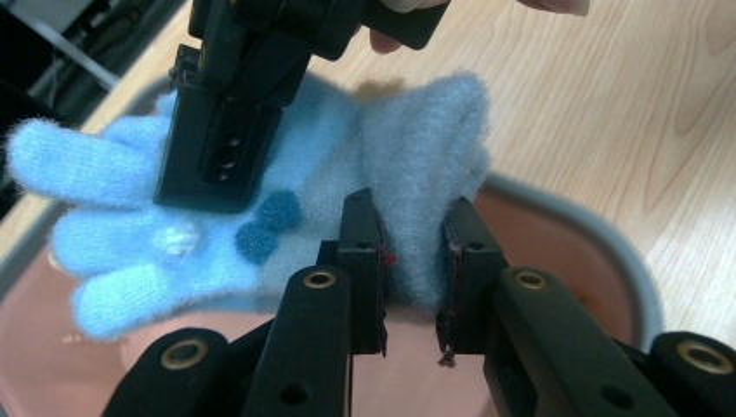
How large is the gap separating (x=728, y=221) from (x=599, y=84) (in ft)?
0.33

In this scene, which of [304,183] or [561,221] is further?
[561,221]

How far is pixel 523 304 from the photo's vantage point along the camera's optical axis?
64 mm

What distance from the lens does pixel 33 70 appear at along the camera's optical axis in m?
1.28

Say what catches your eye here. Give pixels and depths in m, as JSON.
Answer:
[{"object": "blue glove", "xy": [261, 200], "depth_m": 0.101}]

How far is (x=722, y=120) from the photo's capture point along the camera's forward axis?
19.7cm

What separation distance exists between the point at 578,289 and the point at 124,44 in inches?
78.42

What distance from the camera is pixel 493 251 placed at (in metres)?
0.07

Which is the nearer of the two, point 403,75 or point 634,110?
point 634,110

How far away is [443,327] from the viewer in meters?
0.08

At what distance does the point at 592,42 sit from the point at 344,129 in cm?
21.1

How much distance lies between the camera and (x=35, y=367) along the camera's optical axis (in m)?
0.20

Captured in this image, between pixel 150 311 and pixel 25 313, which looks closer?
pixel 150 311

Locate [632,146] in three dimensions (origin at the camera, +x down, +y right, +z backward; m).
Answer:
(-0.034, 0.147, -0.206)

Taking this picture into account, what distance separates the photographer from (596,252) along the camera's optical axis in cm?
18.9

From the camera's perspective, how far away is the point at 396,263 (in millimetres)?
86

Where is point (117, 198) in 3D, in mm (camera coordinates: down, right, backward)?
(-3, -69, -104)

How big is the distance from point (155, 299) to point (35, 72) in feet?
5.51
